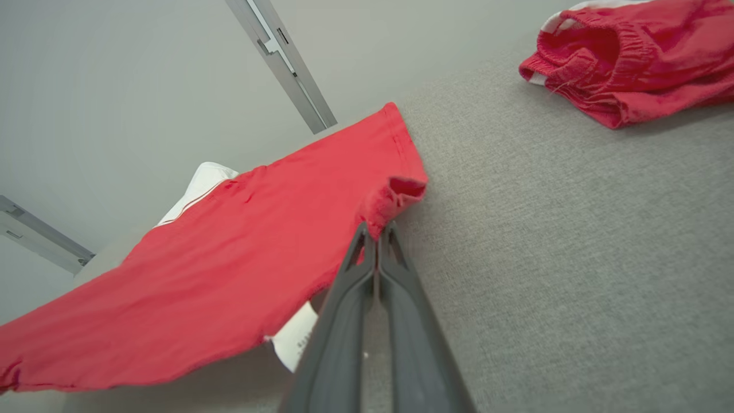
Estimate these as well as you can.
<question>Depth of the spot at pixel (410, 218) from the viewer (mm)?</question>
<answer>Roughly 225 mm.</answer>
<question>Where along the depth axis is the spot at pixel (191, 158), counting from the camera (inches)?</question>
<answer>The spot at pixel (191, 158) sits about 31.2 in away.</answer>
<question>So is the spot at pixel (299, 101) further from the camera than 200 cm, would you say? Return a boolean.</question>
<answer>False</answer>
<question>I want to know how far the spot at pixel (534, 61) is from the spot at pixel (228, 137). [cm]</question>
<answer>Roughly 72.9 cm.</answer>
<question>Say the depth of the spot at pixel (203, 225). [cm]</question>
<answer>Roughly 34.5 cm.</answer>
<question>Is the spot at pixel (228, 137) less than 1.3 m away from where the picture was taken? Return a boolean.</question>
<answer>True</answer>
